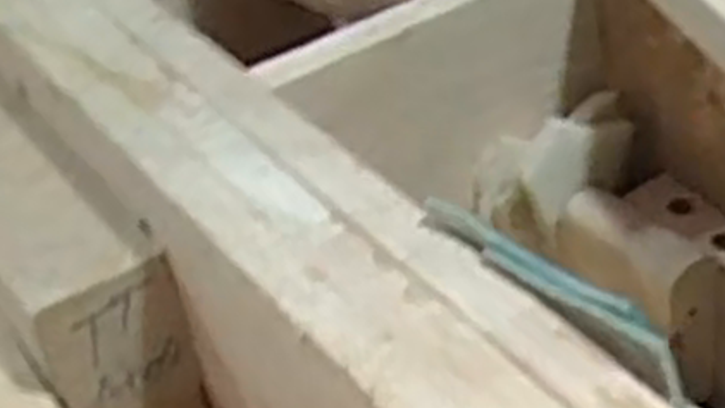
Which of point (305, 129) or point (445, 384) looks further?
point (305, 129)

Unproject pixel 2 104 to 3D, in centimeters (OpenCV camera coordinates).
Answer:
(-14.9, -4.1, 57.1)

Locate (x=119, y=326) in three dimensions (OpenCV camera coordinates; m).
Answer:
(-0.084, 0.042, 0.471)

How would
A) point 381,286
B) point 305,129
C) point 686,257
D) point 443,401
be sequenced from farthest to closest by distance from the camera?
1. point 686,257
2. point 305,129
3. point 381,286
4. point 443,401

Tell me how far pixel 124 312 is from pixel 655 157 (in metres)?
0.23

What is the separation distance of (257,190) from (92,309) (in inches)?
3.04

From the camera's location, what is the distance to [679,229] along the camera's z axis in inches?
20.16

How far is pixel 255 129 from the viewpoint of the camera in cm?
45.9

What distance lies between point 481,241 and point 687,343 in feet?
0.53

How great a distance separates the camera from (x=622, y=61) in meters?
0.55

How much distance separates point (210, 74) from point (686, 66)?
0.587 ft

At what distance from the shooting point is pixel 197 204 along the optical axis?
42.4cm

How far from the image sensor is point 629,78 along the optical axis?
0.55 m

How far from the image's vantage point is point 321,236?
403 mm

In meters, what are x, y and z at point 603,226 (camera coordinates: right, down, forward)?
(0.093, 0.009, 0.518)

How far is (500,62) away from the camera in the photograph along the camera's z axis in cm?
52.6

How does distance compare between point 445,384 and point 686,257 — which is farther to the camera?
point 686,257

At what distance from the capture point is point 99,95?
48.9cm

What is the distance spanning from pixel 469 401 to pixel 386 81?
18.4cm

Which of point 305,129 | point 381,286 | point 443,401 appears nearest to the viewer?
point 443,401

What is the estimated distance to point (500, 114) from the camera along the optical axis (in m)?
0.54

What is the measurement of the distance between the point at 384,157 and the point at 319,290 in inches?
5.27

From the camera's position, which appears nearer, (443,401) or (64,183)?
(443,401)
